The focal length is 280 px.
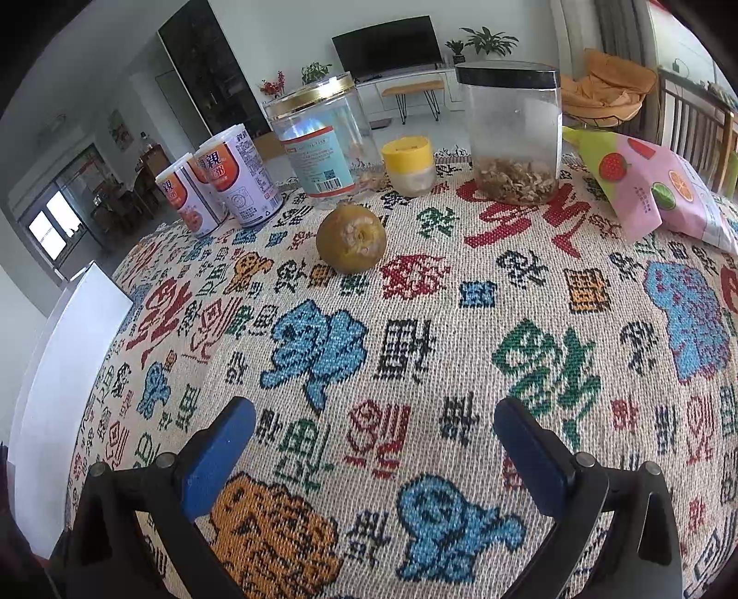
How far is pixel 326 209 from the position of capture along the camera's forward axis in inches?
10.90

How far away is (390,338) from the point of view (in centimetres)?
16.4

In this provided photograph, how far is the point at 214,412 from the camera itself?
168 mm

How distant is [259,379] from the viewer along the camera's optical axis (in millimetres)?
174

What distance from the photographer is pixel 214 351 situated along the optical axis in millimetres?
199

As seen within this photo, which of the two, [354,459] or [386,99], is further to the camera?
[386,99]

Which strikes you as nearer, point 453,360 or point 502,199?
point 453,360

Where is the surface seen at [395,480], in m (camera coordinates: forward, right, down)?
(0.117, 0.011, 0.077)

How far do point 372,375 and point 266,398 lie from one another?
0.070 m

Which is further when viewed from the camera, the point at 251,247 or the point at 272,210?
the point at 272,210

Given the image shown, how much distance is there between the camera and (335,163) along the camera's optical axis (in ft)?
0.763

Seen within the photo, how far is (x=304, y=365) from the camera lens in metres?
0.170

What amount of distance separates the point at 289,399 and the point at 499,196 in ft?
0.734

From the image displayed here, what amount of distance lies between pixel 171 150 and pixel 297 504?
15.289 feet

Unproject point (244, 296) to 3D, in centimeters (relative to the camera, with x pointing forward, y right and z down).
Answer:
(23.1, -11.3, -1.8)

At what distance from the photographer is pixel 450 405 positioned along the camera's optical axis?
0.430 ft

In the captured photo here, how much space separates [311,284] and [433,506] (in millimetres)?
172
